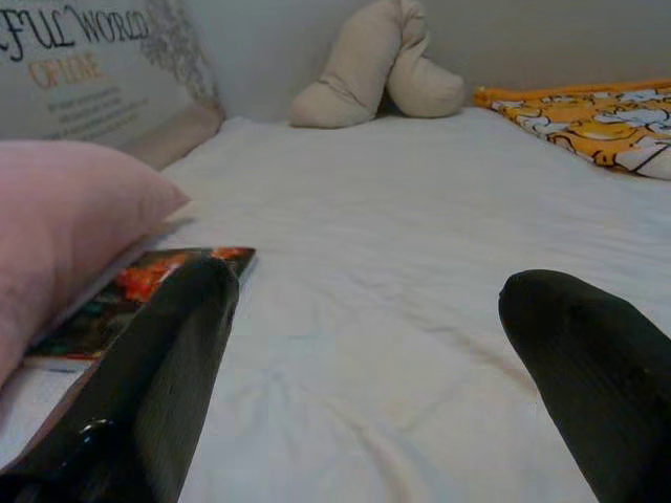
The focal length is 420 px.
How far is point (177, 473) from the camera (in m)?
0.07
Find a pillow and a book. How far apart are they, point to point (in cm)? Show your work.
Pillow: at (346, 99), depth ≈ 107.7 cm
Book: at (80, 341), depth ≈ 35.6 cm
Offset across the image ≈ 52.0 cm
Depth offset = 107.7 − 35.6 = 72.1 cm
Straight-line distance = √(offset across the image² + depth offset²) = √(52.0² + 72.1²) = 88.9 cm
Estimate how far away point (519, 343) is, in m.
0.10
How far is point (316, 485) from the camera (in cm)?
24.4
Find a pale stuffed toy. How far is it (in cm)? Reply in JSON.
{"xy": [381, 46], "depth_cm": 105.5}
